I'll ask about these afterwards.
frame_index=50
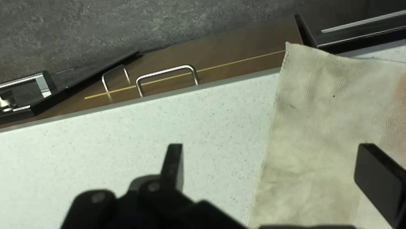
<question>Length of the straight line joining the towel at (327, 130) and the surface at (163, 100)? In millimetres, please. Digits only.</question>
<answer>205</answer>
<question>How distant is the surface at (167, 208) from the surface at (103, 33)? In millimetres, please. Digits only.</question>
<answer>1357</answer>
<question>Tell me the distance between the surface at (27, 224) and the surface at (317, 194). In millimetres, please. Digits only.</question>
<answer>485</answer>
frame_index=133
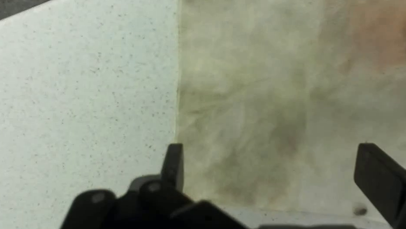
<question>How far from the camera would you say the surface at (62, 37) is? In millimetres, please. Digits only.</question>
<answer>297</answer>
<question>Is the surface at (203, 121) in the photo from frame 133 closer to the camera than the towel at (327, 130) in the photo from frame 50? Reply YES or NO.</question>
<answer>YES</answer>
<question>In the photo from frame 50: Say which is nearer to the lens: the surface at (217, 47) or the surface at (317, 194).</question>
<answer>surface at (317, 194)</answer>
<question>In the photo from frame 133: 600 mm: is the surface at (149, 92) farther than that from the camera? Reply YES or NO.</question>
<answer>NO</answer>
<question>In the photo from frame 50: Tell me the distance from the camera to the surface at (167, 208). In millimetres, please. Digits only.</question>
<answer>103</answer>
